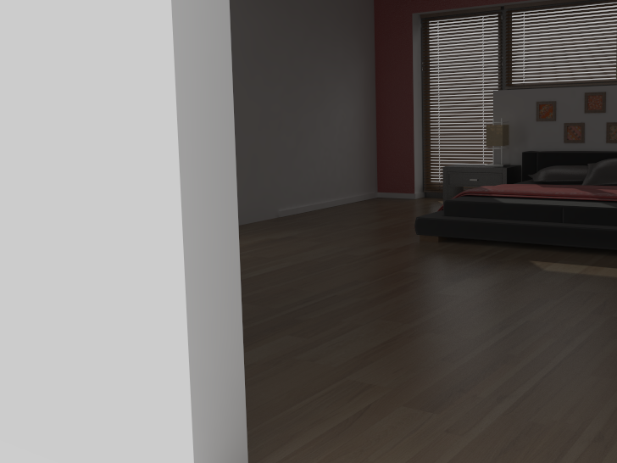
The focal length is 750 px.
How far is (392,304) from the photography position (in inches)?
155

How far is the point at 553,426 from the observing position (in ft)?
7.75

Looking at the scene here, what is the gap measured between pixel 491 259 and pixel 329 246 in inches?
50.0

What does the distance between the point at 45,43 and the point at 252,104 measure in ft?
16.5

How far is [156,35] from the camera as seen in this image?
1768 millimetres

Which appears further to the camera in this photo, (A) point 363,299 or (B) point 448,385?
(A) point 363,299

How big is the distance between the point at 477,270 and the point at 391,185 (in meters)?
4.22

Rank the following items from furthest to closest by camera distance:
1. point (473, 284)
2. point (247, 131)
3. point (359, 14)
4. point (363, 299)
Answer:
point (359, 14) > point (247, 131) > point (473, 284) > point (363, 299)

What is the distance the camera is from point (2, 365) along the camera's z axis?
235cm

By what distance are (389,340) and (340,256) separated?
2.01 metres

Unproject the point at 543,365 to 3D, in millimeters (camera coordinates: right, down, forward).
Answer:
(912, 520, 2911)

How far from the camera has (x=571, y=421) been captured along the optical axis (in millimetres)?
2394

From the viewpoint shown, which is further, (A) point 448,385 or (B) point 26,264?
(A) point 448,385

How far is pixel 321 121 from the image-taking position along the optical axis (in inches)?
312

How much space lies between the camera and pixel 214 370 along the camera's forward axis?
6.34ft

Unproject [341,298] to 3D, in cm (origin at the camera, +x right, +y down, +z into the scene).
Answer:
(18, 36, 409)

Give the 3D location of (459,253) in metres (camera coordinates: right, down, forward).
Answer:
(1.06, 0.16, 5.24)

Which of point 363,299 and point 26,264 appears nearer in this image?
point 26,264

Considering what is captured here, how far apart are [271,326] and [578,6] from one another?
18.3 ft

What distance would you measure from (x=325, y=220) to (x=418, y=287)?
9.58 ft

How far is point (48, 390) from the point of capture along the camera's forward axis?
2.22 metres

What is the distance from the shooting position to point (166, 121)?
1.79 meters

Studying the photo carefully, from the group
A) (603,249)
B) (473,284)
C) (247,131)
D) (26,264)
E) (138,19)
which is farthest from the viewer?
(247,131)
